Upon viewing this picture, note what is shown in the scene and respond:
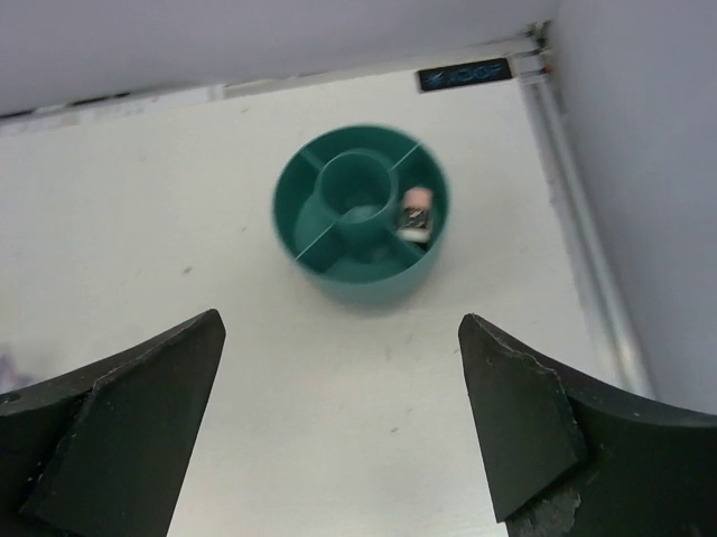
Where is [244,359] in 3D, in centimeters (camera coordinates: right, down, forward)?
(-11.2, 8.3, 43.0)

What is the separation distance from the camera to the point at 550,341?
0.41 metres

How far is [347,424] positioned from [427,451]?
7.5cm

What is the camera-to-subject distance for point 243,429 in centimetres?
40.9

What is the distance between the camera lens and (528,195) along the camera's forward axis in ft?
1.49

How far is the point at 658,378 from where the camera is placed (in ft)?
1.32

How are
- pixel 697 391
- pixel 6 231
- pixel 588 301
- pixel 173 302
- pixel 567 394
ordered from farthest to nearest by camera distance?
pixel 6 231
pixel 173 302
pixel 588 301
pixel 697 391
pixel 567 394

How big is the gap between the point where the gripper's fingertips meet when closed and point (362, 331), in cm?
28.0

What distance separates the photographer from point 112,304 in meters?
0.46

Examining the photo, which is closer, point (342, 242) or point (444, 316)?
point (342, 242)

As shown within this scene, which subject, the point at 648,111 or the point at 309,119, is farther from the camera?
the point at 309,119

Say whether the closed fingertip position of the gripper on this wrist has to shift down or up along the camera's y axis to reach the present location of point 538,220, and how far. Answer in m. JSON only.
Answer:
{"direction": "up", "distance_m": 0.072}

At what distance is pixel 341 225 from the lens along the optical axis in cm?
34.2

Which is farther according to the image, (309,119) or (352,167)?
(309,119)

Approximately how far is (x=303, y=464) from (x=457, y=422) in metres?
0.14

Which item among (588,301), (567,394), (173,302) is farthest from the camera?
(173,302)

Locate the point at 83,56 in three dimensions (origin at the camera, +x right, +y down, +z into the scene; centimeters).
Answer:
(-32.3, -25.7, 50.9)

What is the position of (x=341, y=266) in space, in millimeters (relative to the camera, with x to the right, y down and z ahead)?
(-17, -8, 418)

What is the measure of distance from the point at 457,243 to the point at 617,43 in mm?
236

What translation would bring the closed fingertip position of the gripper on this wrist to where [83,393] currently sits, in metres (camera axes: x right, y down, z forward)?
(-0.044, 0.005, -0.071)

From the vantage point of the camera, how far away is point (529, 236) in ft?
1.44

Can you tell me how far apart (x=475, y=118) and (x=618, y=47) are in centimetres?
14.5

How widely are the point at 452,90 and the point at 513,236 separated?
0.19 m

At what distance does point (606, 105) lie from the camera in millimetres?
435

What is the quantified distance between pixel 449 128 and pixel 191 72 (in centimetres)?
33.0

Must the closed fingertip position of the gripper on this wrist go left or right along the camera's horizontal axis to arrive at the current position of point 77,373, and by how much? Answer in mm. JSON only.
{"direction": "left", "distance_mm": 54}

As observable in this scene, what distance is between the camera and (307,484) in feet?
1.27
